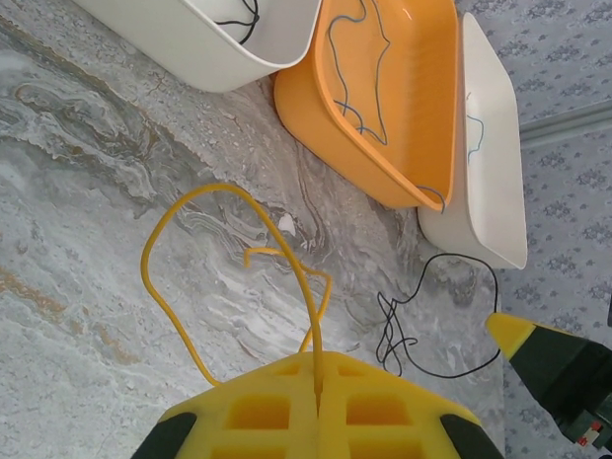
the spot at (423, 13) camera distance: 21.7 in
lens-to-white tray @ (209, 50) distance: 9.2 in
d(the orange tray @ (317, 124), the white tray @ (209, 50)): 4.4 in
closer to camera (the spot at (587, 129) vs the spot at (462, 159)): the spot at (462, 159)
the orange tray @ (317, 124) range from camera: 12.6 in
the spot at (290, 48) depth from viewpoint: 11.0 in
